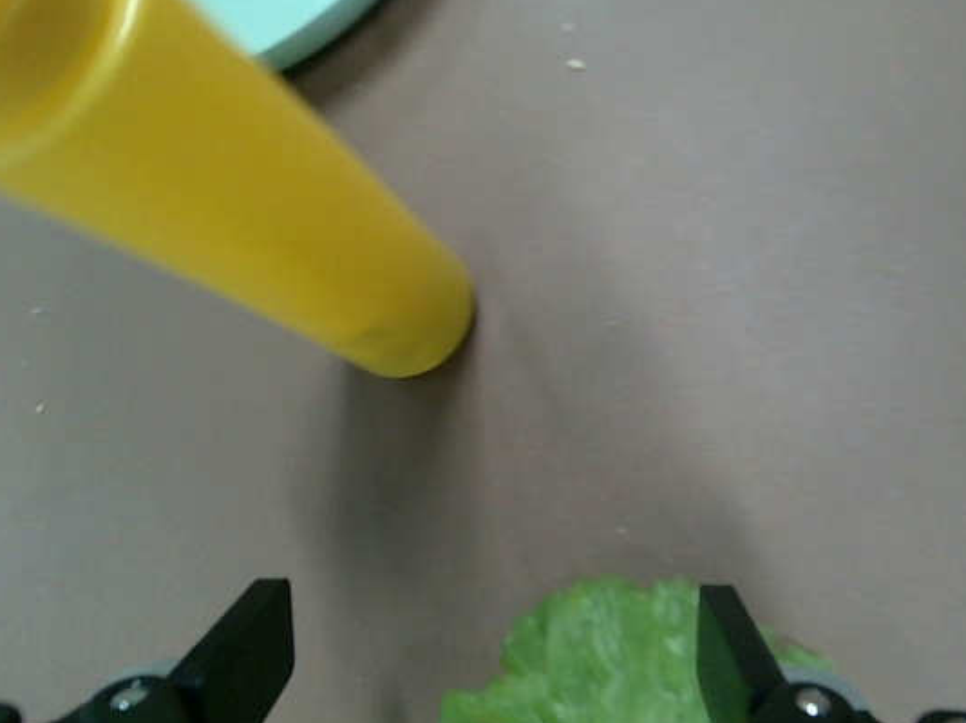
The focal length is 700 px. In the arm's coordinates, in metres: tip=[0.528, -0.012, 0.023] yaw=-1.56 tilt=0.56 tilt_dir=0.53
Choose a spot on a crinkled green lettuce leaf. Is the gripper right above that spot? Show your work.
Crinkled green lettuce leaf: at (592, 694)
Spot straight below the gripper: (538, 600)
Offset right in the picture ≈ 0.016 m
Offset up in the picture ≈ -0.022 m
Picture right, in the arm's axes = (cos(yaw), sin(yaw)) = (cos(-1.56), sin(-1.56)) = (0.011, -1.000)
Picture up, in the arm's axes = (-sin(yaw), cos(yaw)) = (1.000, 0.011)
Move = offset right × picture right + offset up × picture up = 0.016 × (0.011, -1.000) + (-0.022) × (1.000, 0.011) = (-0.022, -0.016) m
Goal = tip + move = (0.528, -0.012) + (-0.022, -0.016) = (0.506, -0.028) m
Distance to move = √((-0.022)² + (-0.016)²) = 0.027 m
Lined up (within 0.02 m)? 0.027 ≥ 0.02, so no
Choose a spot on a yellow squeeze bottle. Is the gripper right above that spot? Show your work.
Yellow squeeze bottle: at (118, 116)
Spot straight below the gripper: (538, 600)
Offset right in the picture ≈ -0.028 m
Offset up in the picture ≈ 0.070 m
Picture right, in the arm's axes = (cos(yaw), sin(yaw)) = (cos(-1.56), sin(-1.56)) = (0.011, -1.000)
Picture up, in the arm's axes = (-sin(yaw), cos(yaw)) = (1.000, 0.011)
Move = offset right × picture right + offset up × picture up = -0.028 × (0.011, -1.000) + 0.070 × (1.000, 0.011) = (0.070, 0.029) m
Goal = tip + move = (0.528, -0.012) + (0.070, 0.029) = (0.598, 0.017) m
Distance to move = √(0.070² + 0.029²) = 0.076 m
Lined up (within 0.02 m)? 0.076 ≥ 0.02, so no
